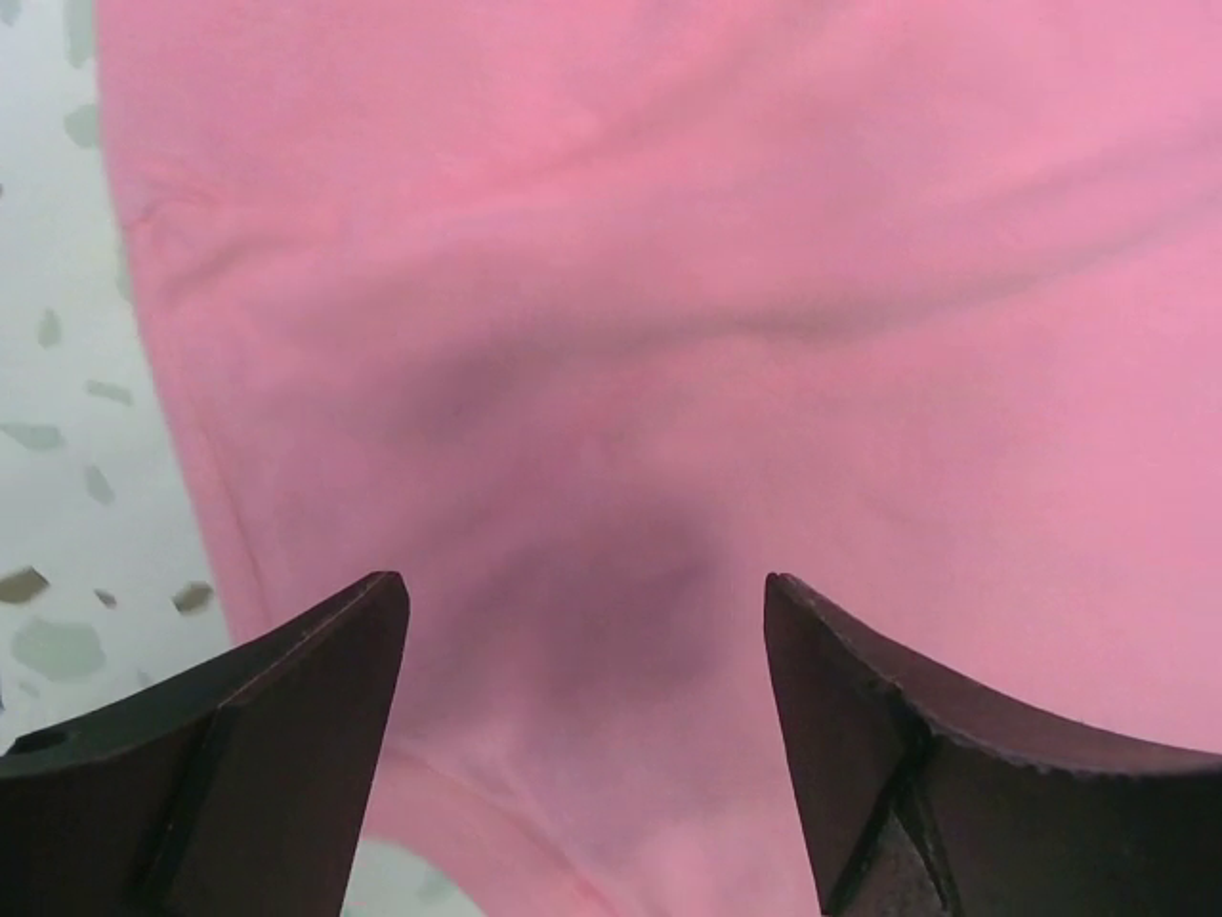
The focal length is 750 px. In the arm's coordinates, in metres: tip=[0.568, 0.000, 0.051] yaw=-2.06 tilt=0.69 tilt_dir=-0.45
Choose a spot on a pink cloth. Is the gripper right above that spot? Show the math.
Pink cloth: pixel (596, 314)
Spot straight below the gripper: (591, 550)
Error right in the image ~ 0.002 m
Error up in the image ~ 0.054 m
Image right, in the arm's axes = (cos(yaw), sin(yaw)) = (cos(-2.06), sin(-2.06)) = (-0.470, -0.883)
Image up, in the arm's axes = (-sin(yaw), cos(yaw)) = (0.883, -0.470)
Move = error right * image right + error up * image up = 0.002 * (-0.470, -0.883) + 0.054 * (0.883, -0.470) = (0.047, -0.027) m
Goal = tip + move = (0.568, 0.000) + (0.047, -0.027) = (0.615, -0.027) m
Length of the move = sqrt(0.047**2 + (-0.027)**2) = 0.054 m
Lined up (within 0.02 m)? 0.054 >= 0.02, so no
